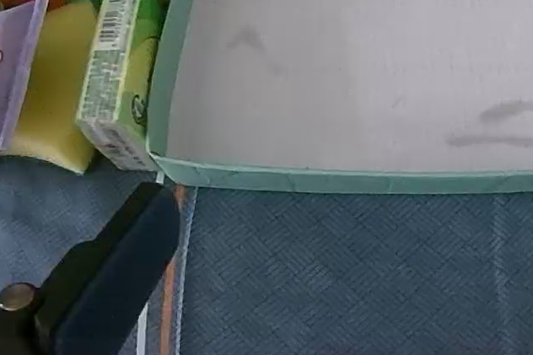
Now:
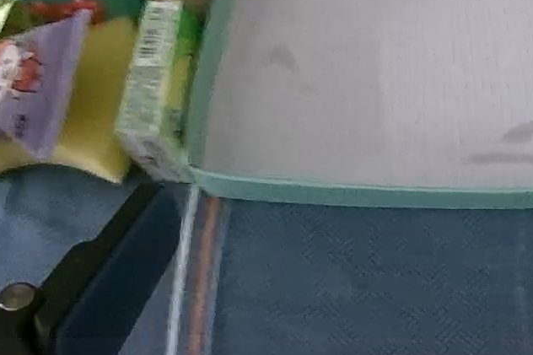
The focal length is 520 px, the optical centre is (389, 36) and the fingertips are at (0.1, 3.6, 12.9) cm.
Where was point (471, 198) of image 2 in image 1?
[448, 183]
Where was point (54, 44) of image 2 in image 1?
[12, 29]
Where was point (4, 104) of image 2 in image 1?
out of view
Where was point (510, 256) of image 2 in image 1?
[490, 243]
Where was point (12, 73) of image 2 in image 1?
out of view
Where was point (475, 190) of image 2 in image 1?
[452, 174]
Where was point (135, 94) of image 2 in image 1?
[95, 80]
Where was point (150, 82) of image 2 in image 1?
[110, 66]
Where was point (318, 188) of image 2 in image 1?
[288, 174]
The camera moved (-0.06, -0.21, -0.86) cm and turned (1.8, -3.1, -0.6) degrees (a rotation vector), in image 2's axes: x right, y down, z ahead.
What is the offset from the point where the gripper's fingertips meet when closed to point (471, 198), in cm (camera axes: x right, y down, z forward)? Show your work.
Same point in image 1: (448, 183)
Lens distortion: small
With the camera's turn undone = (448, 183) rotated by (-1.8, 3.1, 0.6) degrees = (476, 203)
Shift in x = 476 - 471 = 5 px, too small to triangulate
Depth by eye ≈ 18.9 cm
Right of the camera ≈ 3.1 cm
Down from the camera ≈ 6.2 cm
Offset = (right, down, depth) - fingertips = (3.1, 6.2, 18.9) - (0.1, 3.6, 12.9) = (3.0, 2.6, 6.0) cm
Between the fingers? no
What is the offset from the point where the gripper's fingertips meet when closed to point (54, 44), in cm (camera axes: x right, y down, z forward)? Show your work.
Same point in image 1: (12, 29)
Lens distortion: too large to triangulate
Depth by eye ≈ 17.3 cm
Right of the camera ≈ -13.1 cm
Down from the camera ≈ 0.3 cm
Offset = (right, down, depth) - fingertips = (-13.1, 0.3, 17.3) - (0.1, 3.6, 12.9) = (-13.2, -3.3, 4.4) cm
Between the fingers? no
